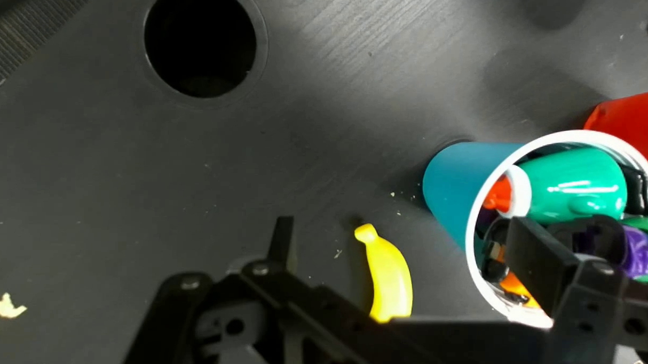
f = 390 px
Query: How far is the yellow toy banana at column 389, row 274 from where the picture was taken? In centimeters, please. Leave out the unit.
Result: 29.2
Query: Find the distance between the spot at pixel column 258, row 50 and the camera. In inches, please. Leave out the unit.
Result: 10.6
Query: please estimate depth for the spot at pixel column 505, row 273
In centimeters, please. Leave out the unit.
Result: 19.3
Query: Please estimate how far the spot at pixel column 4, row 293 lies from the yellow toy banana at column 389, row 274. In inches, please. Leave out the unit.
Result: 11.3
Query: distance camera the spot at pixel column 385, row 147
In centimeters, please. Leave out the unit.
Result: 29.1
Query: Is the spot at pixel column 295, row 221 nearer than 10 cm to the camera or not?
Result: no
